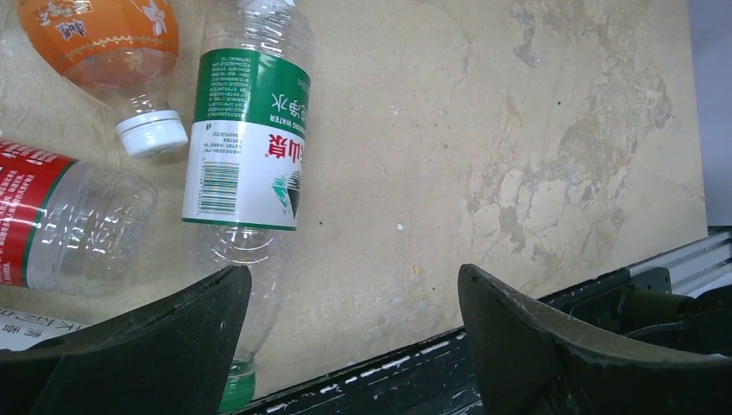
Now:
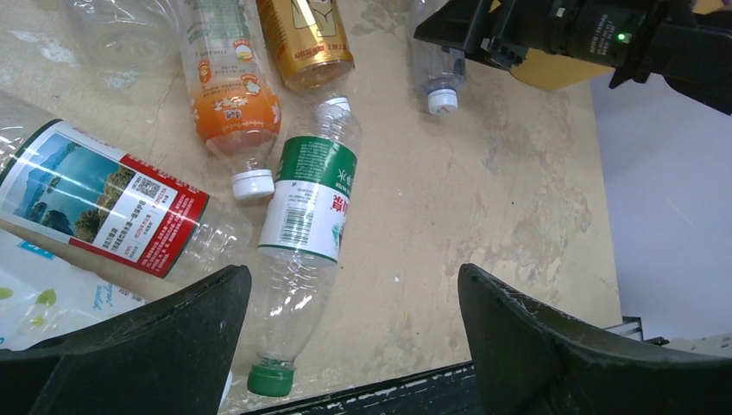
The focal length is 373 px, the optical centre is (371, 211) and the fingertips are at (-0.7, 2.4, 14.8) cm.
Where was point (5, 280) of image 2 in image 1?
out of view
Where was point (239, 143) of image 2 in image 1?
[105, 74]
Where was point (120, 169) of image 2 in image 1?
out of view
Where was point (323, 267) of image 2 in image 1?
[266, 241]
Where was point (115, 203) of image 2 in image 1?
out of view
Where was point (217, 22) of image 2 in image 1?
out of view
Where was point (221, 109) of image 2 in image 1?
[51, 23]
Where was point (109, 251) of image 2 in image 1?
out of view
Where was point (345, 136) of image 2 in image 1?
[285, 42]
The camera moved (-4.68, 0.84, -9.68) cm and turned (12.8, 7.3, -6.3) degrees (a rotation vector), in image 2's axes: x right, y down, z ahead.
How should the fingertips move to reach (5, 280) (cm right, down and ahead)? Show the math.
Match in image 1: out of view, so can't triangulate
Depth by eye ≈ 17.8 cm
Right of the camera ≈ -17.7 cm
Down from the camera ≈ 3.3 cm
Offset = (right, down, depth) − fingertips = (-17.7, 3.3, 17.8) − (-0.7, 2.4, 14.8) = (-17.0, 0.9, 3.0) cm
Would the fingertips close on that exact spot? no
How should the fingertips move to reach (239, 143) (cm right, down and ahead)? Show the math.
Match in image 1: (105, 74)
Lens distortion: small
Corrected for the turn = (105, 74) rotated by (-12.8, -7.3, 6.3) degrees = (61, 123)
Shift in x = 61 − 239 = -178 px
Pixels from centre = 61 − 371 = -310 px
Depth = (focal length × move right − pixels from centre × move ahead) / shift = (373 × (-4.68) − (-310) × (-9.68)) / (-178) = (-1745.64 − 3000.8) / (-178) = -4746.44 / (-178) = 26.7 cm
Right of the camera = (x − centre x) × depth / focal length = (239 − 371) × 26.7 / 373 = -9.4 cm
Down from the camera = (y − centre y) × depth / focal length = (143 − 211) × 26.7 / 373 = -4.9 cm
Offset = (right, down, depth) − fingertips = (-9.4, -4.9, 26.7) − (-0.7, 2.4, 14.8) = (-8.7, -7.3, 11.9) cm
Would the fingertips close on that exact spot? no
